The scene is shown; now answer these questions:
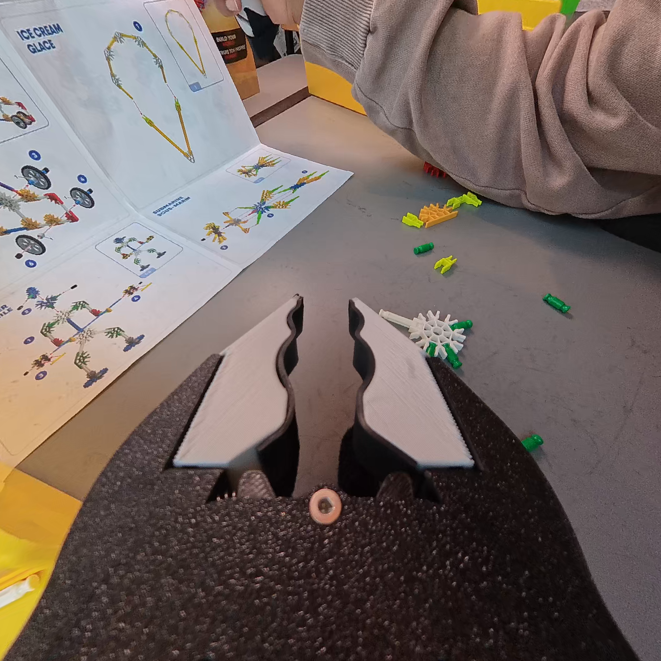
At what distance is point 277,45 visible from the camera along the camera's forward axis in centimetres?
69.9

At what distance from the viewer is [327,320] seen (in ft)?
0.69

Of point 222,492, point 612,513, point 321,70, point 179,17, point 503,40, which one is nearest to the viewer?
point 222,492

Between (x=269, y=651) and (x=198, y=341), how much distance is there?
190 mm

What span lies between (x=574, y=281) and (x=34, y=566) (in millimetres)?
373

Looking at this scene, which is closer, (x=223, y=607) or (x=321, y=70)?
(x=223, y=607)

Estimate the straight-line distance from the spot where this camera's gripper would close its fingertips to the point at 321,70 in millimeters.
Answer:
467

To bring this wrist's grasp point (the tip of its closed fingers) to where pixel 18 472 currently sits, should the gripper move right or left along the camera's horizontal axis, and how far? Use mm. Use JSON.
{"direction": "left", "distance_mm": 171}

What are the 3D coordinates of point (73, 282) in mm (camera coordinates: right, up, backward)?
(-218, 41, -235)

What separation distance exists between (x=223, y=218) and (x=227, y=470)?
0.28 meters

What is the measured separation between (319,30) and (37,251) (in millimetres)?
309

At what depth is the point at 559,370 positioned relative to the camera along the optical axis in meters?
0.18

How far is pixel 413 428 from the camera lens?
7.2 cm

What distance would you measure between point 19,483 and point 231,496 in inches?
6.11

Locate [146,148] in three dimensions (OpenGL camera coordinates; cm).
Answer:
(-18.5, 18.3, -27.9)

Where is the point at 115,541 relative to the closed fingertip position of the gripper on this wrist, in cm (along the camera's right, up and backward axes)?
(-3.9, -5.3, 10.2)

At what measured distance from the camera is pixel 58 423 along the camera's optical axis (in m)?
0.17

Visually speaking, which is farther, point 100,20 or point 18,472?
point 100,20

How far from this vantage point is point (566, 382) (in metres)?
0.18

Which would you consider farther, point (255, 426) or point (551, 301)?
point (551, 301)

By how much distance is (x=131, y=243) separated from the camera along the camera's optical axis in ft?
0.86

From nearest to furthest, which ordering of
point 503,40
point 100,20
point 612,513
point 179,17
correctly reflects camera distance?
point 612,513 < point 503,40 < point 100,20 < point 179,17

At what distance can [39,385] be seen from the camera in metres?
0.18

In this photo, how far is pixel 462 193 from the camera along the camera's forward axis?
30.0 cm

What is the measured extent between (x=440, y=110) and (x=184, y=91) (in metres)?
0.26

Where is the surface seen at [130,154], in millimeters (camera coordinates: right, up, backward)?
(-194, 172, -270)

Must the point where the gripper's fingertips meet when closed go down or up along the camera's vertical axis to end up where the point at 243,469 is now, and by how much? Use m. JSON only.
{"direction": "down", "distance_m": 0.046}
